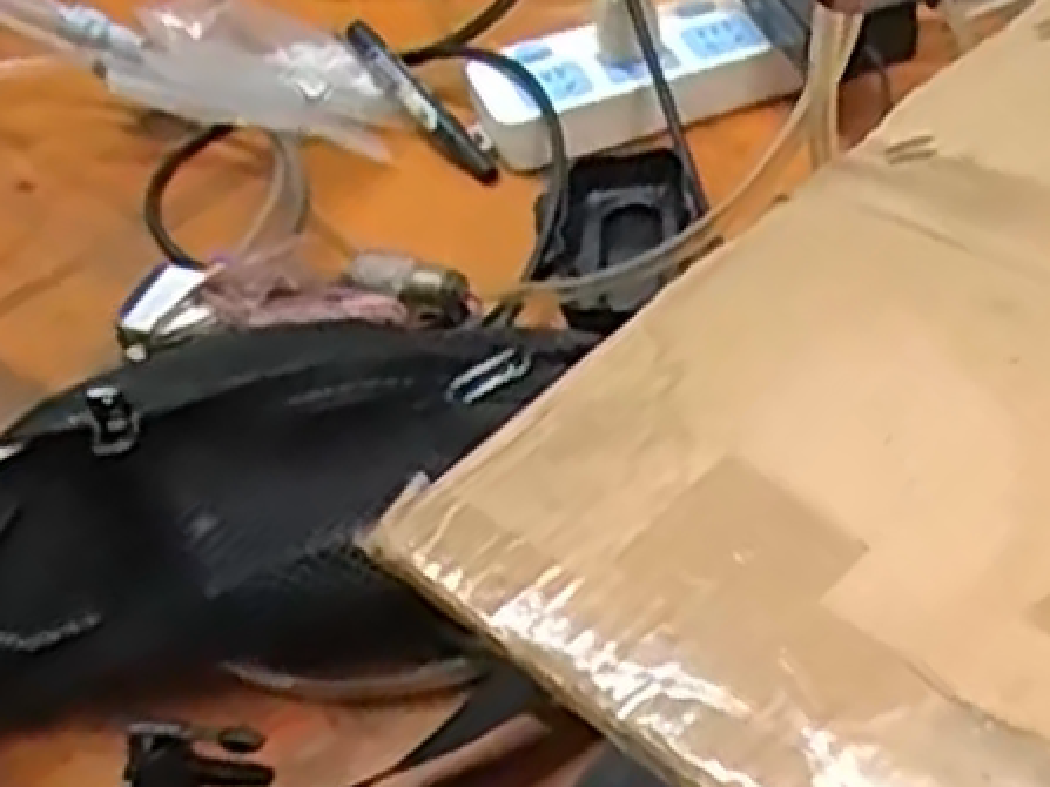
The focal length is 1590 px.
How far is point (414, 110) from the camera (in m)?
0.745
